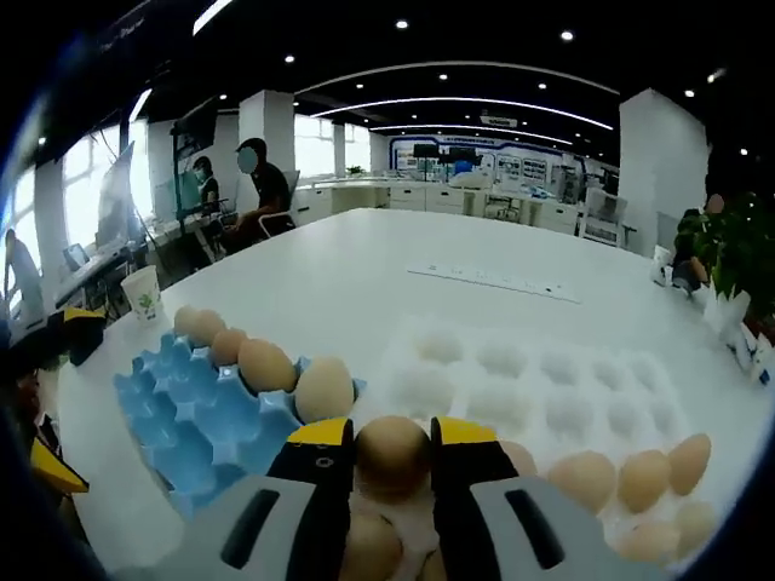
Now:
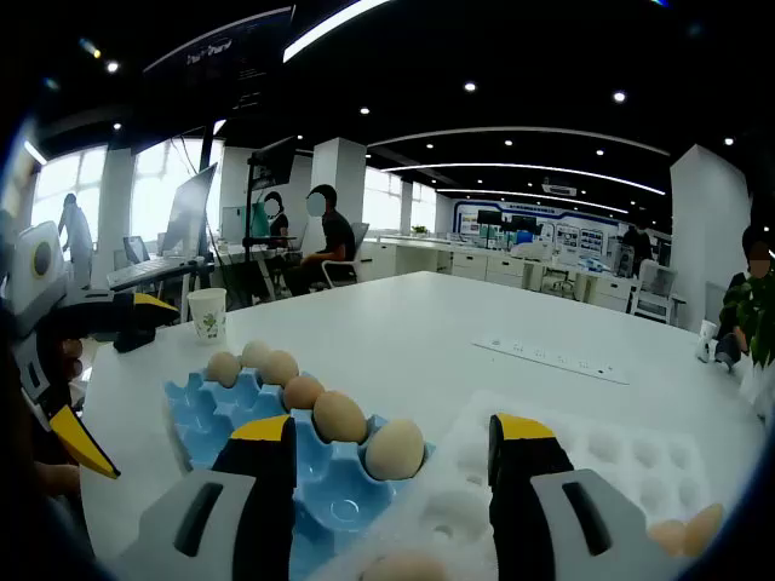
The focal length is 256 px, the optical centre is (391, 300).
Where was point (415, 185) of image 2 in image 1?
[347, 127]
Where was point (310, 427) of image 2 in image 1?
[239, 383]
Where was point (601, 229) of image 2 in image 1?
[544, 159]
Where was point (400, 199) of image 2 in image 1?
[332, 142]
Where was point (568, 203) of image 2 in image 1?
[509, 134]
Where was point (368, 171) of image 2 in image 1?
[297, 118]
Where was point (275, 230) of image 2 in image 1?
[205, 195]
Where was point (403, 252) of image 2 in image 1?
[339, 193]
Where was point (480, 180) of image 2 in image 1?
[414, 116]
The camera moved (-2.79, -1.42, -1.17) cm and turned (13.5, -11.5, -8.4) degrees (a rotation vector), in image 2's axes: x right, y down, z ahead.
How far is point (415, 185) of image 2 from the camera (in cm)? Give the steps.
Match in image 1: (347, 127)
Lens distortion: too large to triangulate
Depth ≈ 608.1 cm
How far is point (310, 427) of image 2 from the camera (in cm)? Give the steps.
Match in image 1: (239, 383)
Lens distortion: too large to triangulate
Depth ≈ 17.0 cm
